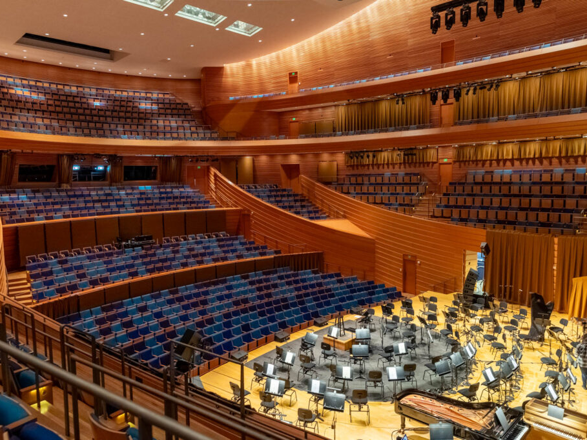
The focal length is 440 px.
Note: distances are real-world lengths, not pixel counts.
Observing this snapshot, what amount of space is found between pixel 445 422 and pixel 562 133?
1012 cm

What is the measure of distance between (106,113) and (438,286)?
15.5 metres

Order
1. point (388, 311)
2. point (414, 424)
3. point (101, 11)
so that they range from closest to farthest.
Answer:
point (414, 424) < point (388, 311) < point (101, 11)

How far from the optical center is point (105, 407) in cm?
287

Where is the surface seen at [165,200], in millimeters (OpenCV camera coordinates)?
(-5056, -752, 17080)

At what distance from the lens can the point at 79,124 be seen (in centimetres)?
1736

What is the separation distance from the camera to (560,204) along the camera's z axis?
1283cm

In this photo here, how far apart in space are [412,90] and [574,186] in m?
6.16

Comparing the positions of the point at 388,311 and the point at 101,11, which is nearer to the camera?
the point at 388,311

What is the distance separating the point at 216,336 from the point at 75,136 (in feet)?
37.3

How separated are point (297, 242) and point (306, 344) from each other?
809cm

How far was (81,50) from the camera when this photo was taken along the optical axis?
17466 mm

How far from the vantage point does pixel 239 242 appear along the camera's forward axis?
631 inches

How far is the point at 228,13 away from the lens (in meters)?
14.2

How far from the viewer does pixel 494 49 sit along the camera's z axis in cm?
1505

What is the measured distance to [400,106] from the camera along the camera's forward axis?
17.8 m

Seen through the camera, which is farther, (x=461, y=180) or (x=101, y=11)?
(x=461, y=180)

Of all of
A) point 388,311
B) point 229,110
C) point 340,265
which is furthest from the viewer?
point 229,110

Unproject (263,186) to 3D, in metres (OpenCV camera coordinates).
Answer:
(-1.40, -1.53, 20.00)

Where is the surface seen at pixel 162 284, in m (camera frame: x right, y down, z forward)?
(-3.50, 1.73, 11.53)

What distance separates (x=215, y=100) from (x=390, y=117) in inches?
339

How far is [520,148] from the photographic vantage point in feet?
48.3

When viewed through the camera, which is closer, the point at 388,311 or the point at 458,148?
the point at 388,311
